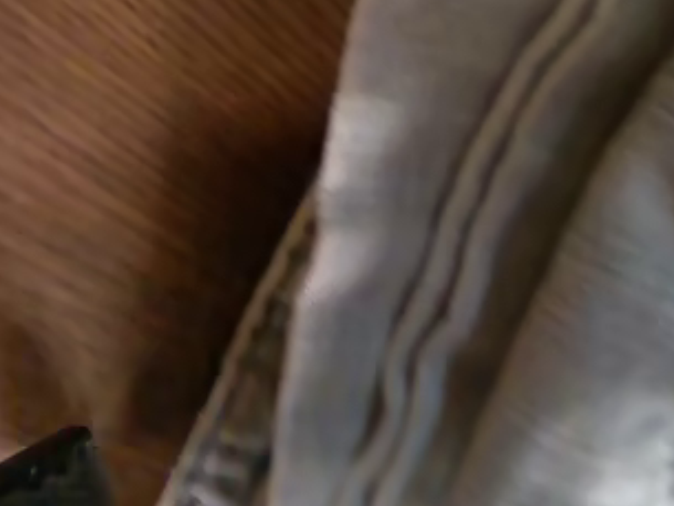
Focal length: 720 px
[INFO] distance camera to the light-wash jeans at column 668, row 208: 8cm
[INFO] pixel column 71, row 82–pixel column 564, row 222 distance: 6cm
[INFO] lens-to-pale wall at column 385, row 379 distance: not in this picture
